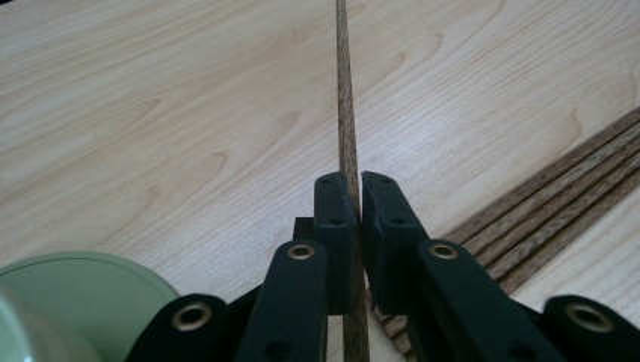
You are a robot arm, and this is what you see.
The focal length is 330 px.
### Judging from the image, how far is pixel (393, 80) from pixel (112, 305) (inches)?
7.7 inches

### Is pixel (483, 278) less than 6 inches away from where the picture was taken?
Yes

### Is it pixel (378, 20) or pixel (430, 231) that's closer to the camera?
Pixel (430, 231)

